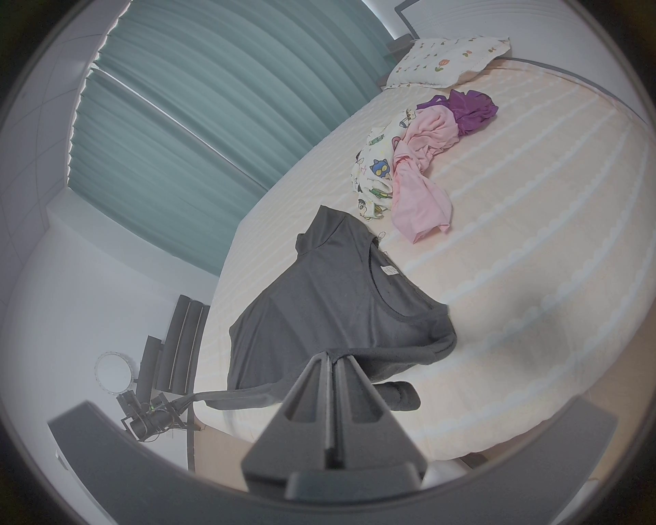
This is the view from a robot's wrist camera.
**Estimate the camera's range to the spot at (463, 208). Use inches.**
9.7 inches

**camera to the spot at (287, 105) distance pls
Use inches.**
42.3 inches

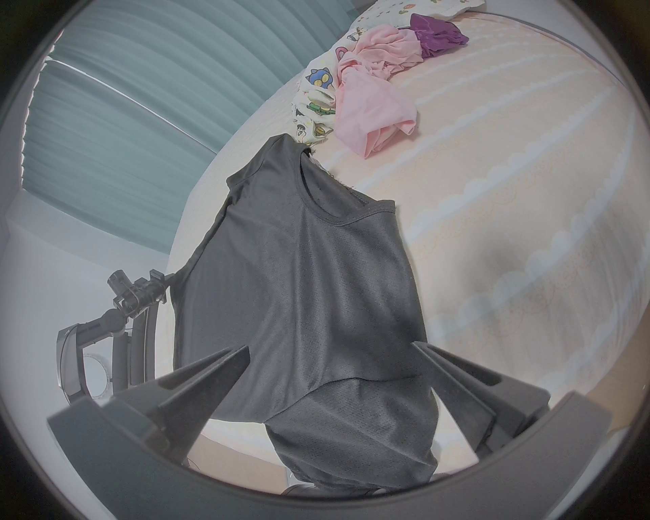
**Estimate the camera's range to the spot at (213, 166). Use inches.**
34.6 inches

**camera to the spot at (200, 348) distance pls
Use inches.**
10.7 inches

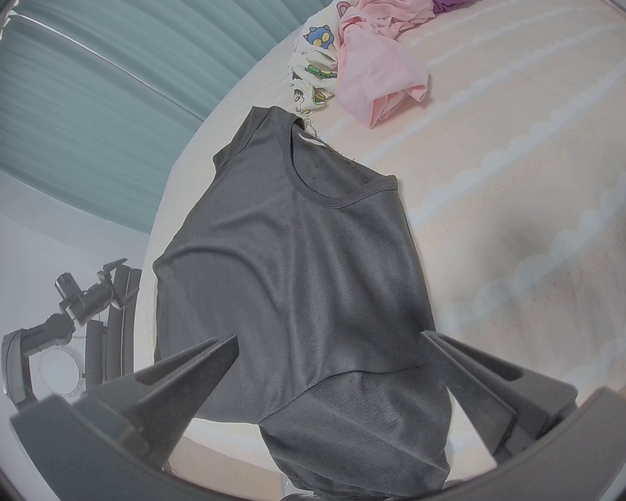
**Estimate the camera's range to the spot at (438, 202). Use inches.**
4.9 inches

**camera to the spot at (364, 221) distance pls
Use inches.**
5.9 inches

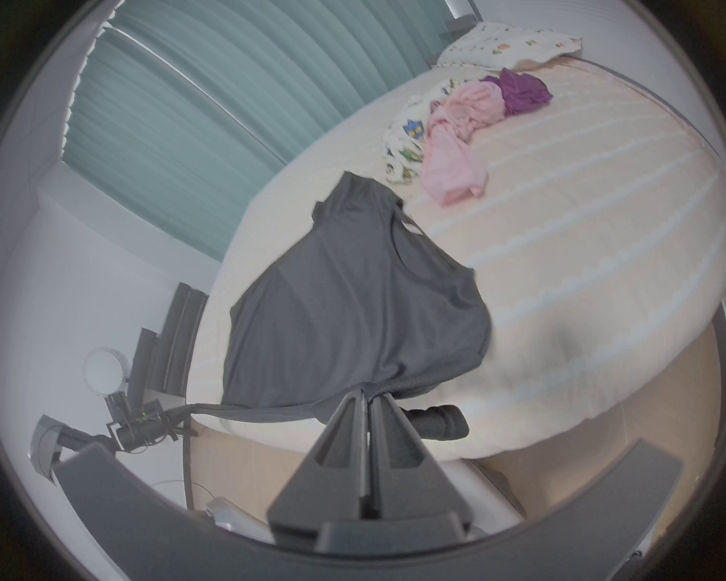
**Estimate the camera's range to the spot at (420, 131). Use inches.**
11.3 inches

**camera to the spot at (358, 244) distance pls
Use inches.**
13.5 inches

